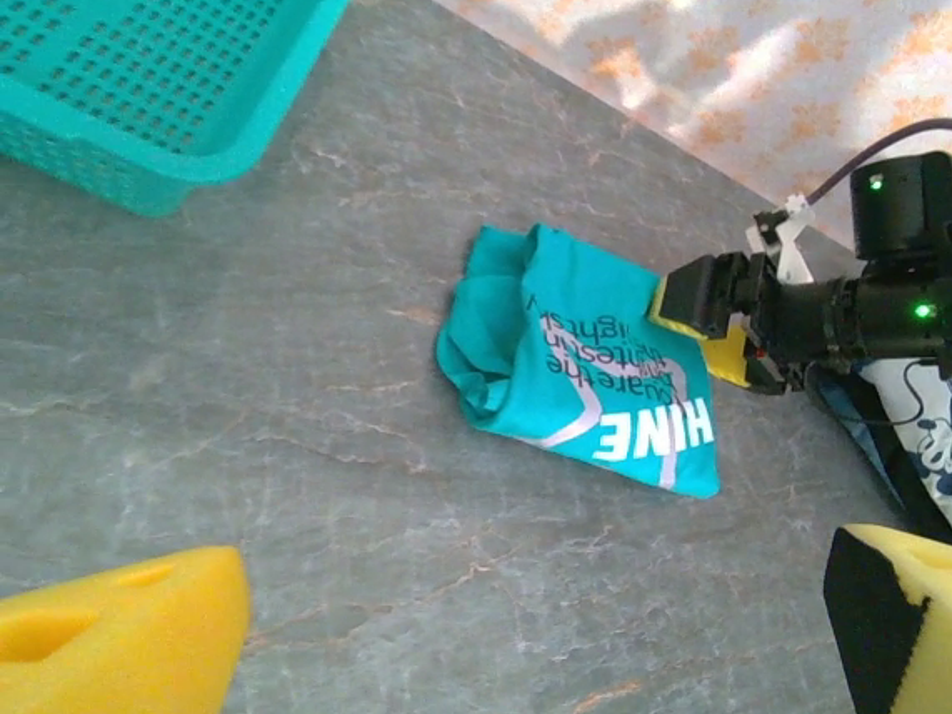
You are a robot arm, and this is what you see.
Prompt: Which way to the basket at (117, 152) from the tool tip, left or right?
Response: left

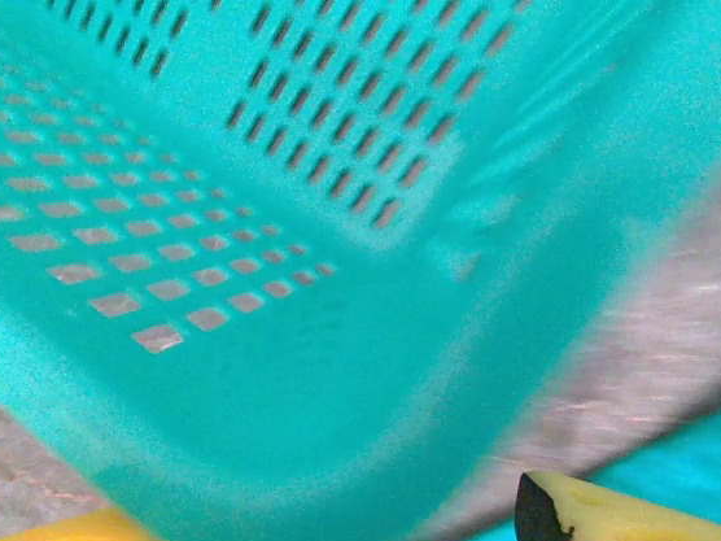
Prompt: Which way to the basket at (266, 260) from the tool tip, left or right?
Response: left

